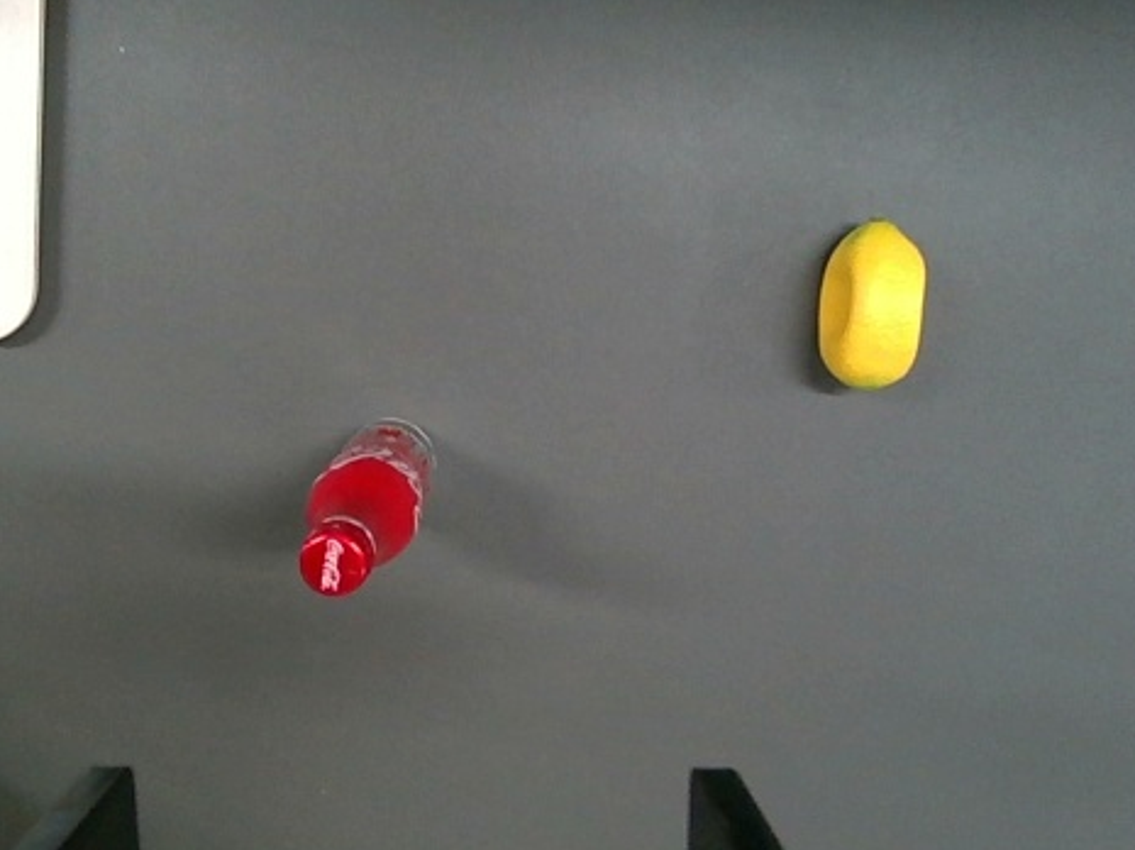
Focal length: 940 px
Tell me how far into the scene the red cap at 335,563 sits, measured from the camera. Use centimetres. 36.1 centimetres
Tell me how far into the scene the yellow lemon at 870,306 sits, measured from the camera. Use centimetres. 47.0 centimetres
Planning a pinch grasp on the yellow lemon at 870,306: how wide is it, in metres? 0.055 metres
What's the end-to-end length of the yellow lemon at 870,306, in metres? 0.088 metres
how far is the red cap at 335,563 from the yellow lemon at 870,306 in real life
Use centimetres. 30.0 centimetres
